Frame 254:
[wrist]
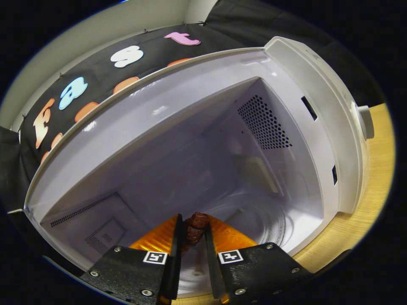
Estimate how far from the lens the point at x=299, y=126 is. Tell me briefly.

83 mm.

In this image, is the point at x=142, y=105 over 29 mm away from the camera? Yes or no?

yes

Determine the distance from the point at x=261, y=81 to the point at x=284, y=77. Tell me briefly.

They're about 25 mm apart.

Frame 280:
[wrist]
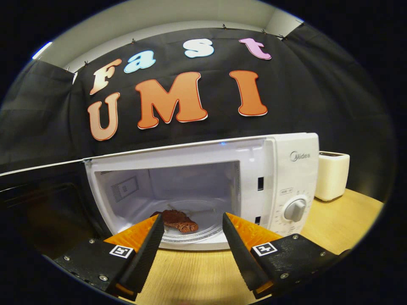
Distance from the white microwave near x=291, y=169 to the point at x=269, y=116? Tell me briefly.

It comes to 561 mm.

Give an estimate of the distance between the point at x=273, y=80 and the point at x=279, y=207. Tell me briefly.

Just about 763 mm.

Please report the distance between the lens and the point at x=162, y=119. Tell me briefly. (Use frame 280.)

Around 620 mm.

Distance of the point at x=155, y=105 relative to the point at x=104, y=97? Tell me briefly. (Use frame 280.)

392 mm

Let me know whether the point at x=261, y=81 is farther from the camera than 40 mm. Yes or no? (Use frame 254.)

yes

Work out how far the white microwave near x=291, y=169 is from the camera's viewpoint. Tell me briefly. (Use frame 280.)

It's roughly 146 mm from the lens.

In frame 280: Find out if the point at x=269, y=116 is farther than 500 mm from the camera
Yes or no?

yes

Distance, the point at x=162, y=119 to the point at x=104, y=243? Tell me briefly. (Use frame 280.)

About 634 mm apart.

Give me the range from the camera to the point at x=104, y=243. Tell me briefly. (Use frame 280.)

56 mm from the camera.

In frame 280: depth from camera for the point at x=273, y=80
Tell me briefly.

I'd estimate 588 mm.

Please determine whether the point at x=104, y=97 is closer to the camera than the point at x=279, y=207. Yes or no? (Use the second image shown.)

no

